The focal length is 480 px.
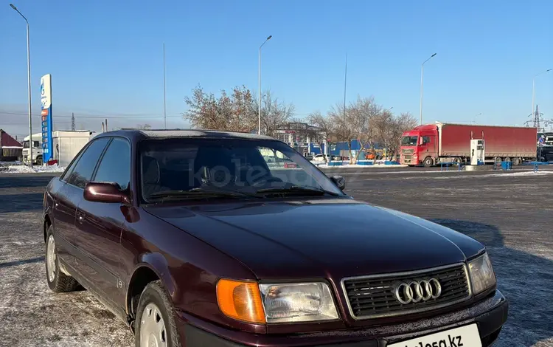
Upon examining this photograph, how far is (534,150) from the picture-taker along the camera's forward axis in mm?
45688

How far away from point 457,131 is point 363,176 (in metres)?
17.3

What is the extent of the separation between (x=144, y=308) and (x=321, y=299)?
105 centimetres

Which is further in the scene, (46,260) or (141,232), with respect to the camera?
(46,260)

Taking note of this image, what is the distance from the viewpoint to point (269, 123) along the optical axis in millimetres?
48312

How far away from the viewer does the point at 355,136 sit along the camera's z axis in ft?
188

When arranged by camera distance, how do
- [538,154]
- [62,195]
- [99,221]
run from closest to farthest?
[99,221] → [62,195] → [538,154]

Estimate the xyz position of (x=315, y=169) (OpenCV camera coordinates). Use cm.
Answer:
(32, -3, 396)

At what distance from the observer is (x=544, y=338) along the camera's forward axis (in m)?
3.41

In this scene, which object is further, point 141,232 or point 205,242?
point 141,232

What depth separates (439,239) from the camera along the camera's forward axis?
2510mm

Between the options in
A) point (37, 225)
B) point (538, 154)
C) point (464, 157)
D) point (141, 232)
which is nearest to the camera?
point (141, 232)

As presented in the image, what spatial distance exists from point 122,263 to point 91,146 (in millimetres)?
1855

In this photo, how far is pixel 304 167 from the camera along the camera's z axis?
3.96 m

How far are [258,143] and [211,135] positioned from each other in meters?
0.39

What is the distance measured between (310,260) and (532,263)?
474 centimetres

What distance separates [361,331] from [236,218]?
940 mm

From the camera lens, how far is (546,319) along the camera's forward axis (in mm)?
3807

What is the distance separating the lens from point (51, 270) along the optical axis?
4.64 m

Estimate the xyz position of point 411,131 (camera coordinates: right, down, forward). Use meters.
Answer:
(11.33, -3.51, 40.50)

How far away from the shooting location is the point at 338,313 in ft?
6.50

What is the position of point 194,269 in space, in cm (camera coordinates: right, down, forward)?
(-37, 43, 216)

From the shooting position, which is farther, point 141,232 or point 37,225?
point 37,225
